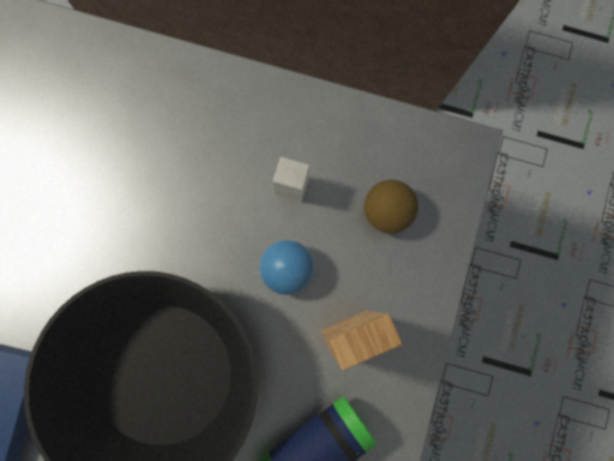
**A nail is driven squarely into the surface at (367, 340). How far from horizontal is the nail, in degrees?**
90

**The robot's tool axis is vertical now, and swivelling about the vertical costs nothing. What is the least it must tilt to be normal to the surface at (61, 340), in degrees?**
74

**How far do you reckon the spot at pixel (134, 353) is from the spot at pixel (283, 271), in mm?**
218

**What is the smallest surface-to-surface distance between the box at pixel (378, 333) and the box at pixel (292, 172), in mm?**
159

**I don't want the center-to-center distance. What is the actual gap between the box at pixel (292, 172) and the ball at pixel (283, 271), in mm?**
54

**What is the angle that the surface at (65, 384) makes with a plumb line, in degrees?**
21

